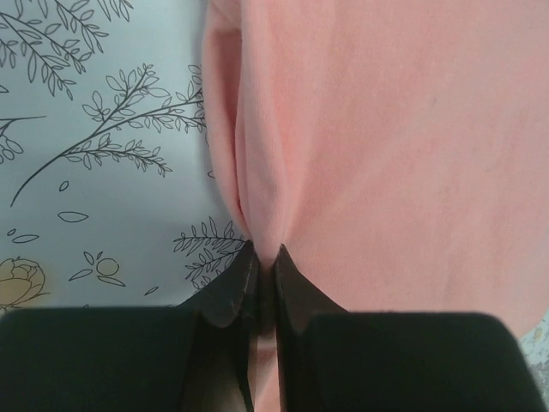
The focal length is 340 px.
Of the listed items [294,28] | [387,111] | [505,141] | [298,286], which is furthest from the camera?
[505,141]

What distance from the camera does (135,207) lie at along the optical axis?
125 mm

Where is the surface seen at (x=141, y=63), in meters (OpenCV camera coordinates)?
(-0.042, -0.049, 0.111)

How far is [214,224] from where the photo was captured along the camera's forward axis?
0.141 m

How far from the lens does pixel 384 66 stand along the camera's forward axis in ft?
0.462

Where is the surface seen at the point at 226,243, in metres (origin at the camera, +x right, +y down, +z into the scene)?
(-0.018, 0.015, 0.146)

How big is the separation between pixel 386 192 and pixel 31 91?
0.467 feet

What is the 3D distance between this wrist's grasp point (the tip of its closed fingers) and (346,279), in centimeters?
4.5

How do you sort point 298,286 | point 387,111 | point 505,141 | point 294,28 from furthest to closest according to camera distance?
point 505,141 > point 387,111 > point 294,28 > point 298,286

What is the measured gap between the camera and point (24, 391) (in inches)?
1.17

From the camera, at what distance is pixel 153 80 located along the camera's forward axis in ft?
0.375

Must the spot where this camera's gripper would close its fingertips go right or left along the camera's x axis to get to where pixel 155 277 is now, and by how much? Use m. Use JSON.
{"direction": "left", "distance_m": 0.045}

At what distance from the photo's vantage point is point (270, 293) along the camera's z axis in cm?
12.9

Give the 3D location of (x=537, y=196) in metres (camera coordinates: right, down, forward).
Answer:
(0.169, -0.008, 0.209)

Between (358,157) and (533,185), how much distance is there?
5.38 inches

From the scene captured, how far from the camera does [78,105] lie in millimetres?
107

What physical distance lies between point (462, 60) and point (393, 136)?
0.054 m

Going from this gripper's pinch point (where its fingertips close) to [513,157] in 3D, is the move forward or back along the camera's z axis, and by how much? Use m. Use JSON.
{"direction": "forward", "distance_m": 0.042}

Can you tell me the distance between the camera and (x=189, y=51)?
0.116 m

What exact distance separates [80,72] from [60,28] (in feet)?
0.041

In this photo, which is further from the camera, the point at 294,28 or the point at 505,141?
the point at 505,141

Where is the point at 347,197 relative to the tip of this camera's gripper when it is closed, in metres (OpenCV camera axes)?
(0.037, -0.023, 0.001)

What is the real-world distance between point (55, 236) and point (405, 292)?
0.545 feet

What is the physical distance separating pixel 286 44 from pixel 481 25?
0.355ft

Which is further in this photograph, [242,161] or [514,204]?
[514,204]

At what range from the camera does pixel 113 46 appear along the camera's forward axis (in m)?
0.106

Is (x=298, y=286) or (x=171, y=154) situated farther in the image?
(x=171, y=154)
